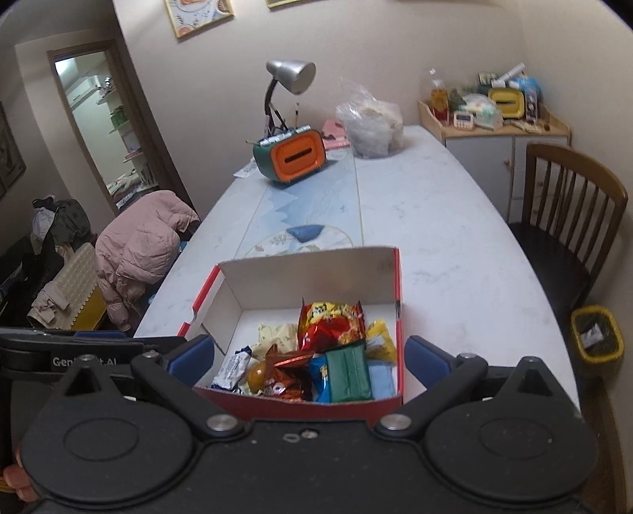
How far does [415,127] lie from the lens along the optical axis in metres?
1.08

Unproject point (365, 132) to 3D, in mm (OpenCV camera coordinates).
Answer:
(174, -437, 853)

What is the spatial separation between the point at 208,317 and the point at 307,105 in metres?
1.11

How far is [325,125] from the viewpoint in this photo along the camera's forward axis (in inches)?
47.34

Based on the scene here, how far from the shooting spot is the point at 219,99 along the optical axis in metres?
1.16

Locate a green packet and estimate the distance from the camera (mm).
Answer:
(350,372), 319 mm

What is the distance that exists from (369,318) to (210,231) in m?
0.56

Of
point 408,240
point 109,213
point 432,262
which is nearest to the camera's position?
point 432,262

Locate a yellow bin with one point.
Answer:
(597,336)

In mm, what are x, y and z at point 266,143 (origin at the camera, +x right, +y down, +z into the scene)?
(-134, -382, 830)

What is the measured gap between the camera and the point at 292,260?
427mm

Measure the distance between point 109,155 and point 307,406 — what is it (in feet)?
13.35

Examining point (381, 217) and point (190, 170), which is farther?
point (190, 170)

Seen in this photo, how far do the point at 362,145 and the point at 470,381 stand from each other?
0.94 metres

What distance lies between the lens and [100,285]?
1069 mm

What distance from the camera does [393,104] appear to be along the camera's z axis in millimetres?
855

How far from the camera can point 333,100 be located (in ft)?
3.74

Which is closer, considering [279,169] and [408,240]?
[408,240]

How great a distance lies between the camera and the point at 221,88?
112.8 cm
